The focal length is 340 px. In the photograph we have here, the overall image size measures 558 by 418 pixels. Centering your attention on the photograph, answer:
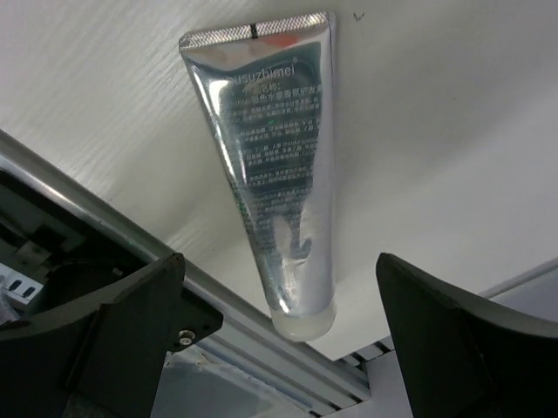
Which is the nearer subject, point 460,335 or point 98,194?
point 460,335

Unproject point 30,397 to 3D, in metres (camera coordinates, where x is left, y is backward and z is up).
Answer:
(0.046, -0.062, -0.034)

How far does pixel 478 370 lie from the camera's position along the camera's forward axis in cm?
7.1

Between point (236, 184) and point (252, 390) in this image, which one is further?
point (252, 390)

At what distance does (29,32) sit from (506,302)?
38.4 centimetres

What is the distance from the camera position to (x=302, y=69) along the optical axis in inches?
6.46

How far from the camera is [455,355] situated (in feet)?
0.26

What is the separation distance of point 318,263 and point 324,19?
0.13 metres

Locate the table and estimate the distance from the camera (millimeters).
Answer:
[436, 131], 198 millimeters

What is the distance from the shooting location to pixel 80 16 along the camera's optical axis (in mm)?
159

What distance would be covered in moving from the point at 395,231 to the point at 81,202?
0.699 feet

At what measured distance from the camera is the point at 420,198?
0.743ft

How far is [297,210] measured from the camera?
19.7cm

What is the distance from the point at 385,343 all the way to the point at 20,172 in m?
0.35

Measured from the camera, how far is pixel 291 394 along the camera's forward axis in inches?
14.95

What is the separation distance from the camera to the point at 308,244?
0.20 metres

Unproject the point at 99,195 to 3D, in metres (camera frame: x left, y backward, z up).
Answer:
(0.119, -0.220, 0.011)

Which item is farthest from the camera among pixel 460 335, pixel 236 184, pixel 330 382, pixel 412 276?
pixel 330 382
